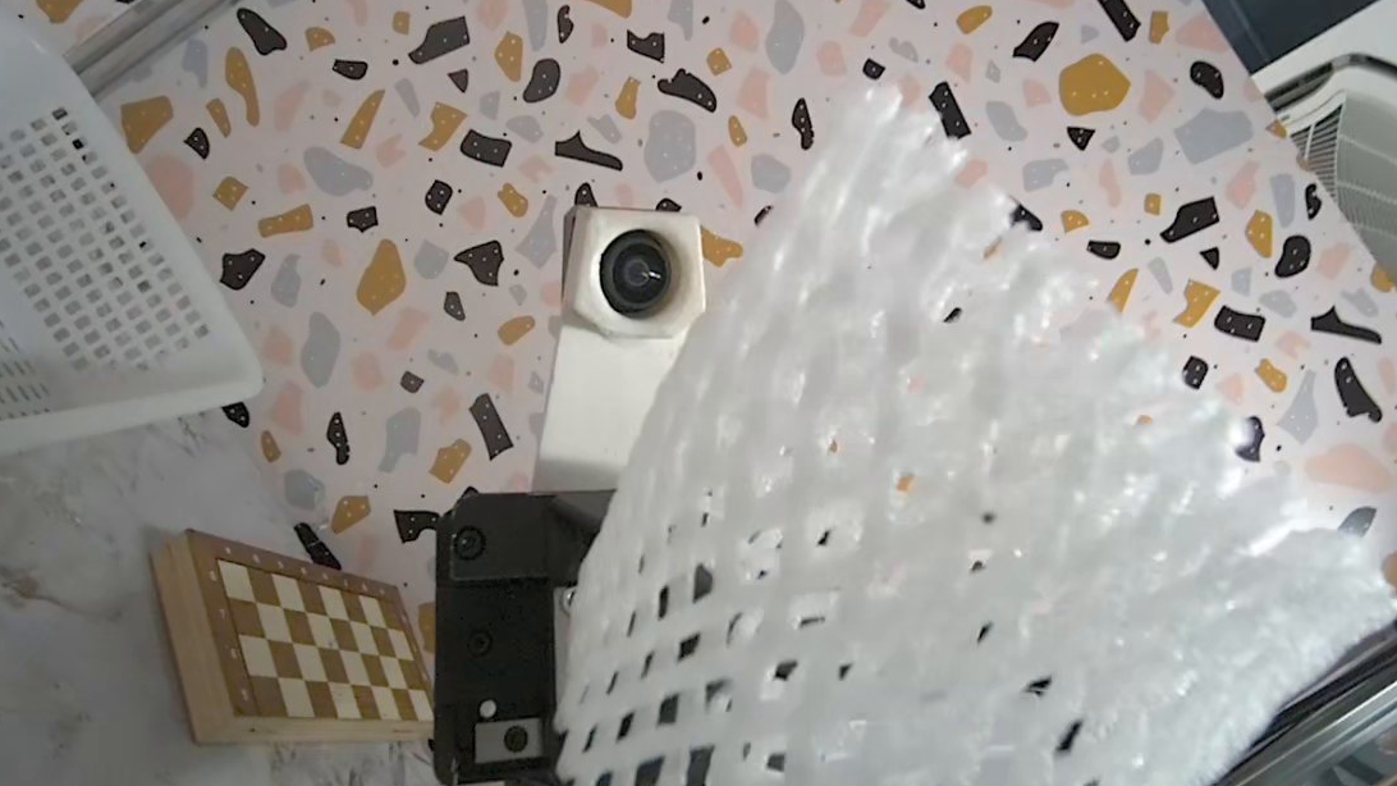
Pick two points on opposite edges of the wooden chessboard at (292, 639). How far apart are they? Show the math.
Physical size ≈ 12.7 cm
Edge pixels: (291, 558), (294, 741)
Apparent size = √((294 − 291)² + (741 − 558)²) = 183 px
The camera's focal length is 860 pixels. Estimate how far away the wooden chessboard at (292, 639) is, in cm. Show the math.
Distance = focal length × physical size ÷ apparent size = 860 × 12.7 ÷ 183 = 59.7 cm
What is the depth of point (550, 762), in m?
0.218
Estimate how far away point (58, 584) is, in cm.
46.2
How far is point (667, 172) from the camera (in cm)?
78.1
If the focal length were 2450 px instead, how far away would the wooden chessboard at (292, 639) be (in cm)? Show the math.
Distance = focal length × physical size ÷ apparent size = 2450 × 12.7 ÷ 183 = 170.0 cm
